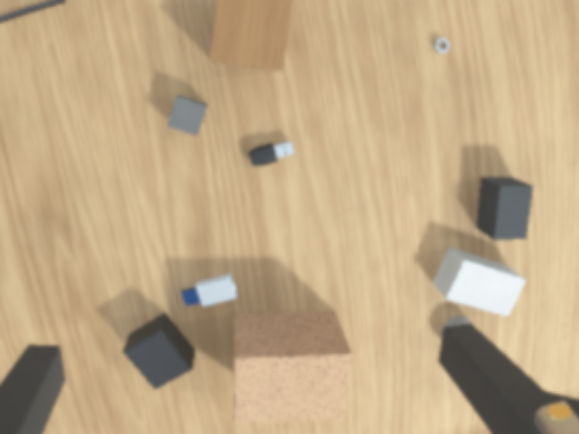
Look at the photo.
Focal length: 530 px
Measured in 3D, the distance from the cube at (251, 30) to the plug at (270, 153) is nine centimetres.
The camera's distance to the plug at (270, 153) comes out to thirty-five centimetres.
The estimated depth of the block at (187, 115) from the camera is thirty-three centimetres.
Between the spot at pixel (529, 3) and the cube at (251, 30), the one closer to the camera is the cube at (251, 30).
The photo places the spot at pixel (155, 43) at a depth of thirty-three centimetres.
